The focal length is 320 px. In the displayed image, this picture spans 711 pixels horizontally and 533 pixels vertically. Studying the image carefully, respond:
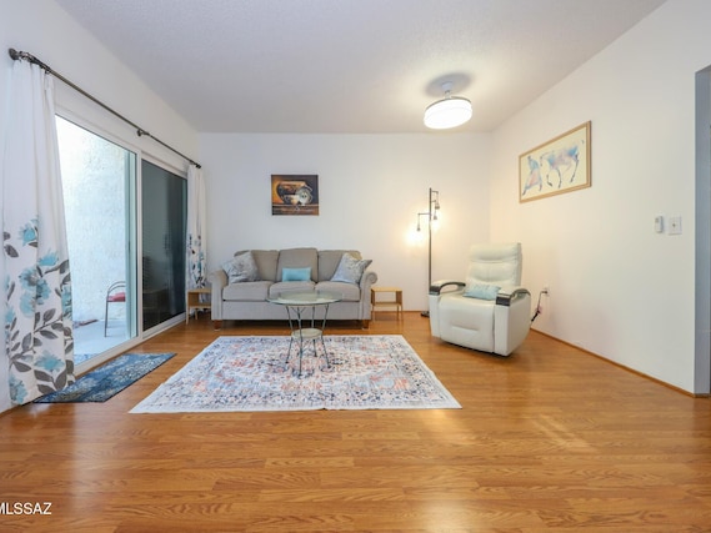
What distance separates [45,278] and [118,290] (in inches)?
57.3

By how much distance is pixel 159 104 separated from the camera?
351 centimetres

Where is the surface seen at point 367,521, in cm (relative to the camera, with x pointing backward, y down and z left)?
(-111, 89, -4)

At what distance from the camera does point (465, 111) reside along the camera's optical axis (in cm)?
319

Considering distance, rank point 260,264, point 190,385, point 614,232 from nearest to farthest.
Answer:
point 190,385 < point 614,232 < point 260,264

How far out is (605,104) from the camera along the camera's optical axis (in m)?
2.83

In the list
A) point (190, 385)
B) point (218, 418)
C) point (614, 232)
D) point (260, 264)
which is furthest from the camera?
point (260, 264)

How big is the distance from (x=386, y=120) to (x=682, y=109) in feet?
9.35

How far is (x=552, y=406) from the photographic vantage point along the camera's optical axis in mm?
1997

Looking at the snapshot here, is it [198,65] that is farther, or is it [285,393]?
[198,65]

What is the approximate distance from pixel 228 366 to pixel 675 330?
129 inches

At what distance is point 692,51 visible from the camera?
2142mm

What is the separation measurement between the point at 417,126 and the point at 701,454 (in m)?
4.17

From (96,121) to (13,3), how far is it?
0.80 meters

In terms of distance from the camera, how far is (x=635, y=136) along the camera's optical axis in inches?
101

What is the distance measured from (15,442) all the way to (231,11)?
9.51ft

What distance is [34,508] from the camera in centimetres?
112

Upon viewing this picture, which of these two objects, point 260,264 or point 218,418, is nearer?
point 218,418

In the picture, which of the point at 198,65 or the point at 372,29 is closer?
the point at 372,29

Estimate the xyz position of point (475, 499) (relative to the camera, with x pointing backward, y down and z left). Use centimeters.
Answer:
(-123, 89, -45)

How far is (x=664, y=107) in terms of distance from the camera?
234cm

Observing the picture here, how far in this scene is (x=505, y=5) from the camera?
2.26 metres

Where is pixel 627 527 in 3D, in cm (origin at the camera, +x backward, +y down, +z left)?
(-113, 89, -93)
